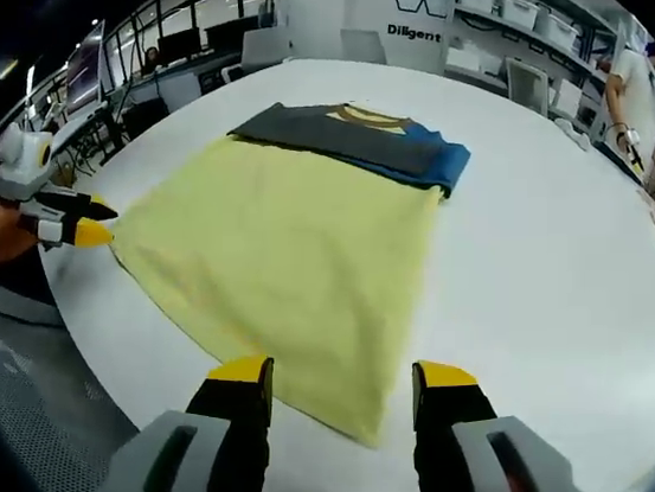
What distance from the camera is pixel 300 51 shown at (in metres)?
1.933

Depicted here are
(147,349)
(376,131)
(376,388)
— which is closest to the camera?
(376,388)

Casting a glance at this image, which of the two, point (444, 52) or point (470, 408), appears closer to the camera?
point (470, 408)

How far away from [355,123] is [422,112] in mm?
178

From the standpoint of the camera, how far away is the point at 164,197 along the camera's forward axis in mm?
260

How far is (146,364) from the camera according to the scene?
0.140 metres

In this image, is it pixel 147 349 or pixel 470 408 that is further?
pixel 147 349

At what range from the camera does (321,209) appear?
234mm

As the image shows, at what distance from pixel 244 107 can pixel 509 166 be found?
20.62 inches

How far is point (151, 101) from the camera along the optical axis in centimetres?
165.6

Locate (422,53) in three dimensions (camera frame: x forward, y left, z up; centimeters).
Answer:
(178.0, -90.0, 188.7)

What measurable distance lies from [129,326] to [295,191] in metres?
0.211

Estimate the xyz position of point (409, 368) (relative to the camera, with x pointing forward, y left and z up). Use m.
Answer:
(0.143, -0.053, -0.080)

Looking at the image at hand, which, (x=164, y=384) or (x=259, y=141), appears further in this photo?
(x=259, y=141)

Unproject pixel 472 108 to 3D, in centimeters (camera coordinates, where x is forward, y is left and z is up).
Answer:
(48.9, -36.3, 35.3)

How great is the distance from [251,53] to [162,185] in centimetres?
218.6

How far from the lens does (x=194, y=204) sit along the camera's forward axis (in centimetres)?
24.8

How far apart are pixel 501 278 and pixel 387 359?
5.28 inches

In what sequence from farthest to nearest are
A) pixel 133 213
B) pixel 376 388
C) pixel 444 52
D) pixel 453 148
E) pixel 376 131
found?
1. pixel 444 52
2. pixel 376 131
3. pixel 453 148
4. pixel 133 213
5. pixel 376 388

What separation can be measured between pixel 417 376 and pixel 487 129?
521 millimetres

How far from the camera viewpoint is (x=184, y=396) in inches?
5.07

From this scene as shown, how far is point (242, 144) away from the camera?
0.328m

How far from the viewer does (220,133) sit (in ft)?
1.231
